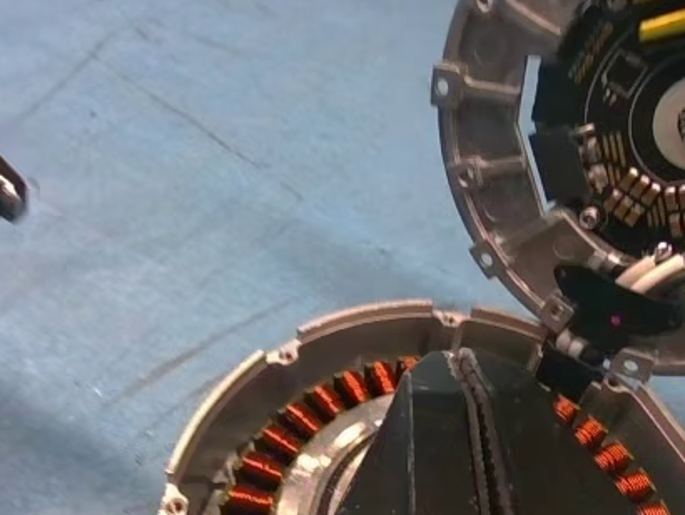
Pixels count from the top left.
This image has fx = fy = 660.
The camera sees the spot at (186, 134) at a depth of 23 centimeters.
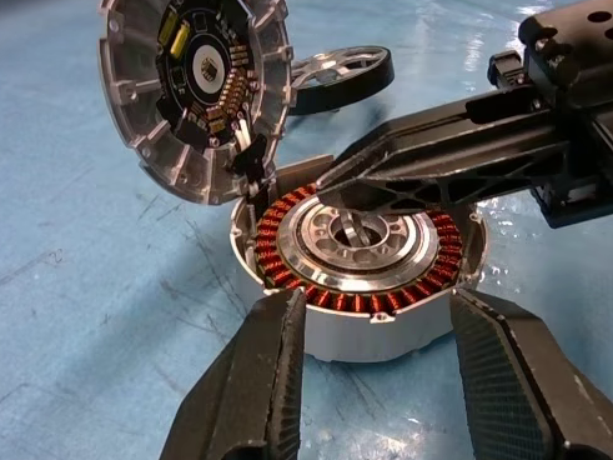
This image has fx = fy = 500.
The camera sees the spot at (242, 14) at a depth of 19 centimeters.
